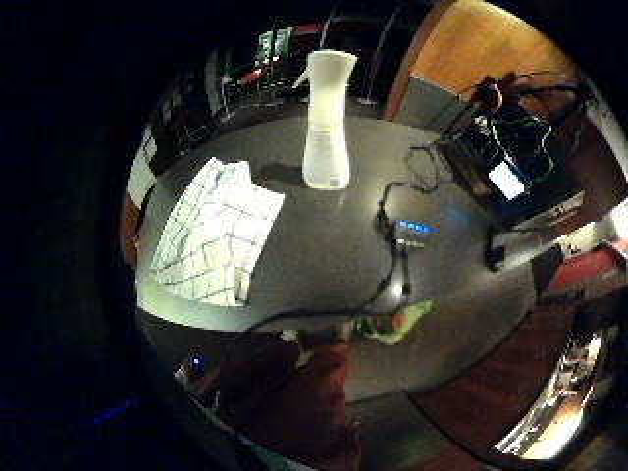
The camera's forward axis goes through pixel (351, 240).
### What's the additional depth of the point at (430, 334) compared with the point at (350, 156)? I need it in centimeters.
66.6

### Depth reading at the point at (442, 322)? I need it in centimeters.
106.7

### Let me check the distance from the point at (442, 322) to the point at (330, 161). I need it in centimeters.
146.4

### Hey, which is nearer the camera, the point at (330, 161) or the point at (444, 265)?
point at (330, 161)

